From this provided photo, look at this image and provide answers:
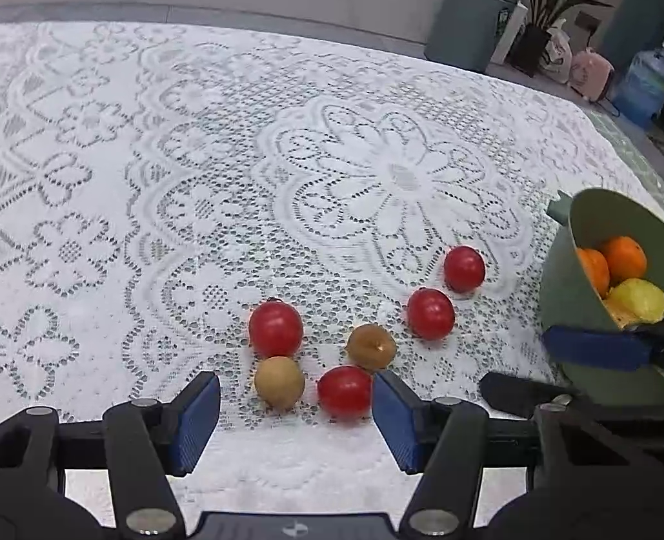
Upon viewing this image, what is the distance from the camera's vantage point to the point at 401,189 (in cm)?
40.3

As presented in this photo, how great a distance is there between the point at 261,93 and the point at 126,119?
0.14 meters

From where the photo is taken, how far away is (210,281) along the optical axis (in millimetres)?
291

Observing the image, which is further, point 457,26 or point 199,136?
point 457,26

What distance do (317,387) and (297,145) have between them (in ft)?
0.74

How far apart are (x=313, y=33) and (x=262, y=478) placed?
1.66 m

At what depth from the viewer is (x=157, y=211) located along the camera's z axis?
31.4 cm

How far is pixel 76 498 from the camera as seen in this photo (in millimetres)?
187

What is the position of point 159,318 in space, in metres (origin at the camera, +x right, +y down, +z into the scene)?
(-0.099, 0.028, 0.264)

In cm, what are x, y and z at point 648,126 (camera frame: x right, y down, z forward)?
(181.0, -79.8, 221.6)

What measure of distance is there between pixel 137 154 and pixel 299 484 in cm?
26.5

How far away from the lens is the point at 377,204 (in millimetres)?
384

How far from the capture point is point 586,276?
0.27m

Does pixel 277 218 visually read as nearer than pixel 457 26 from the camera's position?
Yes

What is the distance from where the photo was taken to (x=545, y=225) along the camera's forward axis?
44.3cm

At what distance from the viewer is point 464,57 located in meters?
1.65

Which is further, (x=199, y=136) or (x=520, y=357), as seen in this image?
(x=199, y=136)

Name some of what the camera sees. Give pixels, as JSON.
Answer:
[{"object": "lace tablecloth", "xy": [176, 146]}]
